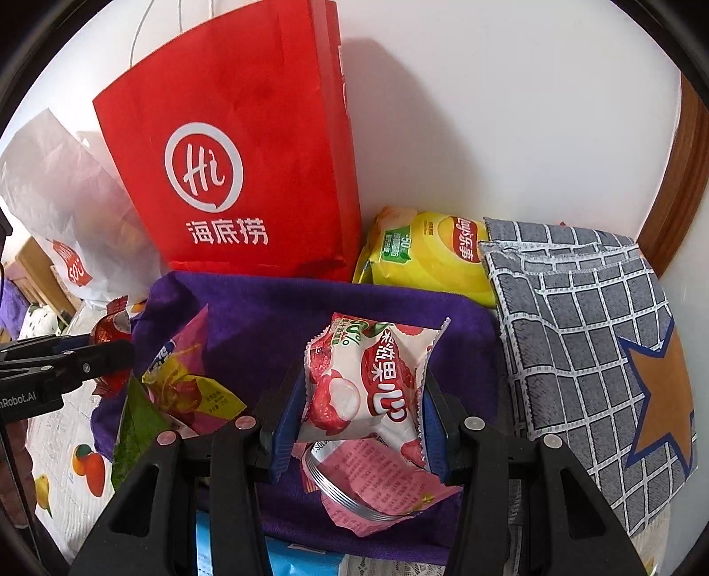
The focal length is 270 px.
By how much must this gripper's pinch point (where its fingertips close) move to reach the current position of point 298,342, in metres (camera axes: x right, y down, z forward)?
(-0.057, 0.001, 0.111)

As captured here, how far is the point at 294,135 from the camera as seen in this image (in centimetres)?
14.7

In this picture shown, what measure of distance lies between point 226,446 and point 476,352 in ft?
0.597

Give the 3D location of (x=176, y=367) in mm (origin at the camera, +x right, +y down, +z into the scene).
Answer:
(-131, 47, 159)

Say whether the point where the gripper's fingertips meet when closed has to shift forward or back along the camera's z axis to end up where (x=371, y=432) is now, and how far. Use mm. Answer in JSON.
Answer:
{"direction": "back", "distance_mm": 39}

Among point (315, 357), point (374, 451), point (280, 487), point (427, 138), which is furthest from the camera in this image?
point (427, 138)

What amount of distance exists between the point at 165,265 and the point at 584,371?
0.475 m

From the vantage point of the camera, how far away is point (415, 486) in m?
0.114

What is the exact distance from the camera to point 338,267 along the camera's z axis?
0.242 m

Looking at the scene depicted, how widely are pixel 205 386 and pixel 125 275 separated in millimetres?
221

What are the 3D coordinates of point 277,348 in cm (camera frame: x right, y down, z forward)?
(-7.5, 4.3, 23.8)

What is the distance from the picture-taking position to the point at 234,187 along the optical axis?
184 mm

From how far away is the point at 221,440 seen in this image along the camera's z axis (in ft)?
0.210

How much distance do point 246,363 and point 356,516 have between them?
6.56 inches

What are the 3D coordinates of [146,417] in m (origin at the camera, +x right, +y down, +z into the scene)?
(-0.150, 0.082, 0.135)

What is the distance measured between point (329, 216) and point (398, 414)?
15.2 cm

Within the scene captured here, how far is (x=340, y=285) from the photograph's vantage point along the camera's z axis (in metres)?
0.240

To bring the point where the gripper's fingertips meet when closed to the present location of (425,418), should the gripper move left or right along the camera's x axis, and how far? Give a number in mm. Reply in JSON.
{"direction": "right", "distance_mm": 21}

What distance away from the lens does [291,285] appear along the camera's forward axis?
247 millimetres

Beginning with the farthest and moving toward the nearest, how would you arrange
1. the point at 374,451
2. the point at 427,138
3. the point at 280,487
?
the point at 427,138, the point at 280,487, the point at 374,451

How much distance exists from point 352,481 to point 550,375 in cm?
14.4

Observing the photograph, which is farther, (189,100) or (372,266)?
(372,266)

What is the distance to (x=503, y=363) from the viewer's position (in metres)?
0.201

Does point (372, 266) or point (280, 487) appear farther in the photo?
point (372, 266)

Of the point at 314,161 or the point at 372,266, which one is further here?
the point at 372,266

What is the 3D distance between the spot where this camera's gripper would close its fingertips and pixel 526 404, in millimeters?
113

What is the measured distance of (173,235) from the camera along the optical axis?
0.233m
